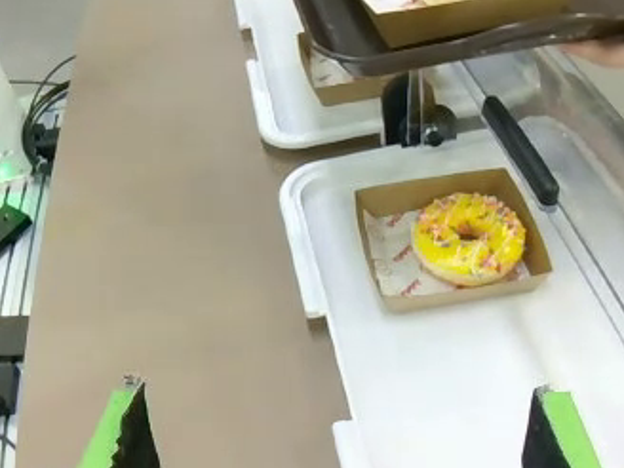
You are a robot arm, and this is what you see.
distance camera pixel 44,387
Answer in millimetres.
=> 550 mm
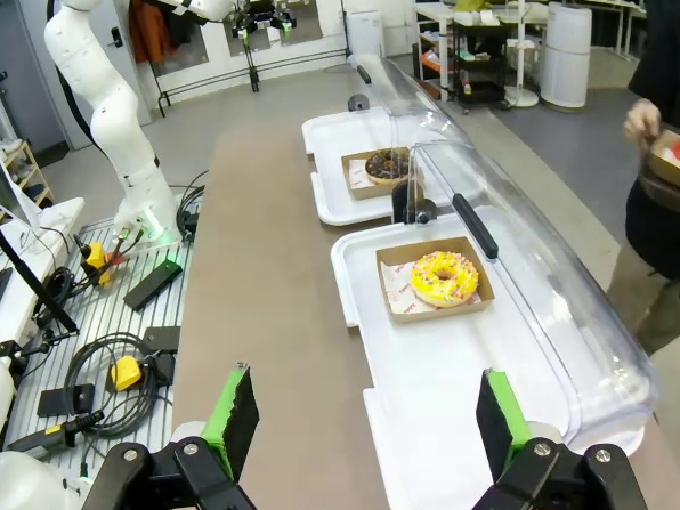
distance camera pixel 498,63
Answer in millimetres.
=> 2820 mm
